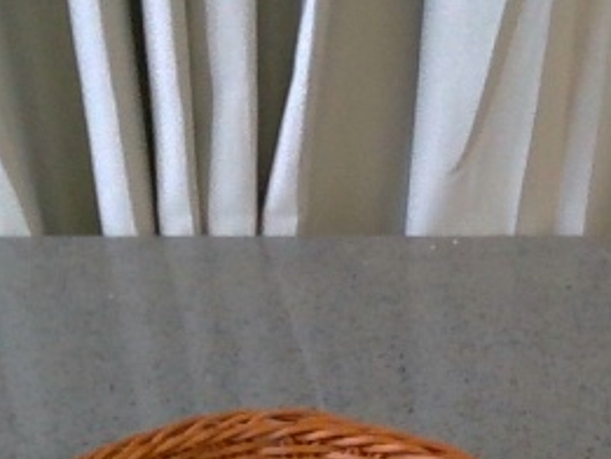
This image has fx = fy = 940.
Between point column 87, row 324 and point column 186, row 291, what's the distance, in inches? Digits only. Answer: 2.6
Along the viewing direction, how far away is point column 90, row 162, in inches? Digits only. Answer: 26.1
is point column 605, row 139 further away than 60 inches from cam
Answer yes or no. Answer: No.
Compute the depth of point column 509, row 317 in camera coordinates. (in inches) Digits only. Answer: 21.7
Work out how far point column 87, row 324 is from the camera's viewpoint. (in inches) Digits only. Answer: 22.1
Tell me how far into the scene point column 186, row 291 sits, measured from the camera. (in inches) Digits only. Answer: 23.3
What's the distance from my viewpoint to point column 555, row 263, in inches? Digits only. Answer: 23.7
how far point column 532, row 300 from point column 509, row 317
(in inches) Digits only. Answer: 1.0
